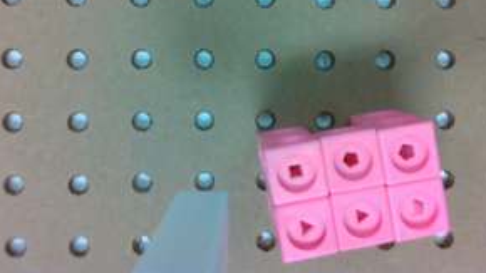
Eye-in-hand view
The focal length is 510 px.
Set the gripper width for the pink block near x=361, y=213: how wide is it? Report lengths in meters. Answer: Maybe 0.018 meters.
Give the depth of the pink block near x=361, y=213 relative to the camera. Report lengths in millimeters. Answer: That's 178 millimeters.
